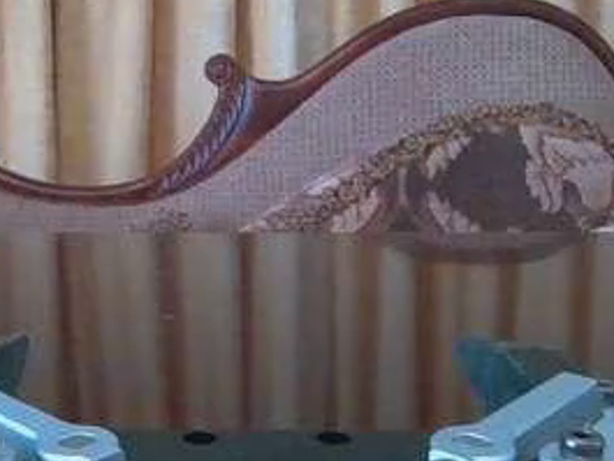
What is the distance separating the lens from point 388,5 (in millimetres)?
2306

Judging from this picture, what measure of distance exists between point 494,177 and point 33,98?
1276mm

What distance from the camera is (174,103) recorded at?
7.680ft

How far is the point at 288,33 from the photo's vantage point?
2245 mm

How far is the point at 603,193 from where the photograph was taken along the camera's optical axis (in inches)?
61.14

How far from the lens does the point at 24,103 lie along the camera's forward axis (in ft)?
7.504

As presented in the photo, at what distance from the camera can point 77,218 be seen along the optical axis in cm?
172.5

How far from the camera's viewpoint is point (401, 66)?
1772 mm

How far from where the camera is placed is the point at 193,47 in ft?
7.526

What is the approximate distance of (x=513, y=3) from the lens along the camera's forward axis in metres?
1.788

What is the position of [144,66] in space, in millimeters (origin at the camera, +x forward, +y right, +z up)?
(2296, -419, 426)

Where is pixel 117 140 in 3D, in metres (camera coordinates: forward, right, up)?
(2.332, -0.497, 0.237)

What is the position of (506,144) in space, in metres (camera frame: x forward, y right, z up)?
(1.553, 0.328, 0.146)

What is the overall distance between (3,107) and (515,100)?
4.363 feet
